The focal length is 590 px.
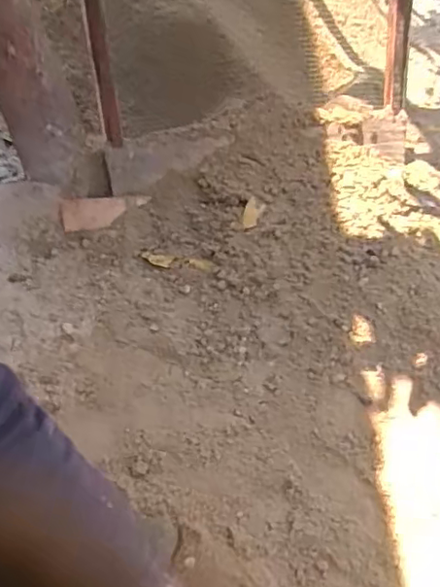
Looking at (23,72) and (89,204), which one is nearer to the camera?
(23,72)

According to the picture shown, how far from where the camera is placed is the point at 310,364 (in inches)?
60.06

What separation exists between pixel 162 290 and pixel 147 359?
218mm

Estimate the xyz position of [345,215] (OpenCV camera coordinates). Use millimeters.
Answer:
(363, -224, 1708)

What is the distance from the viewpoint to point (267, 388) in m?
1.480

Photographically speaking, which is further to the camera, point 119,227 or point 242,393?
point 119,227

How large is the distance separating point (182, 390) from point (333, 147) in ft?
2.869

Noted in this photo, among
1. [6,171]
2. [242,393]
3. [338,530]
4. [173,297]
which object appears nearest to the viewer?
[338,530]

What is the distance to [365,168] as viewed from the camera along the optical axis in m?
1.810

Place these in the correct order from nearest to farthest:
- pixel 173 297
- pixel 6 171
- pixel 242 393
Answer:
pixel 242 393 < pixel 173 297 < pixel 6 171

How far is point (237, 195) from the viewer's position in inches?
67.47

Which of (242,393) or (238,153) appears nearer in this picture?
(242,393)

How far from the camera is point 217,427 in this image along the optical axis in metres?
1.404

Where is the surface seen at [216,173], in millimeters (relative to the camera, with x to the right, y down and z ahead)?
(-9, -344, 1739)

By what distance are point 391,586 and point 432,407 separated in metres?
0.436

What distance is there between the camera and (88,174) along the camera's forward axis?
1739 millimetres

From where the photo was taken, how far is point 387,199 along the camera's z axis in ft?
5.819

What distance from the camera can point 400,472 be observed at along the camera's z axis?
1379mm

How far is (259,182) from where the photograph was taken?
68.28 inches

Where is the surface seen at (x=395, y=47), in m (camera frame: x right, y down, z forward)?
(0.526, -0.732, 1.793)

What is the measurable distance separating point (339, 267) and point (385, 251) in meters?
0.141

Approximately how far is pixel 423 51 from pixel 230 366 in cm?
167.5

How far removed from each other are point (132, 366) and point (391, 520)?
28.85 inches
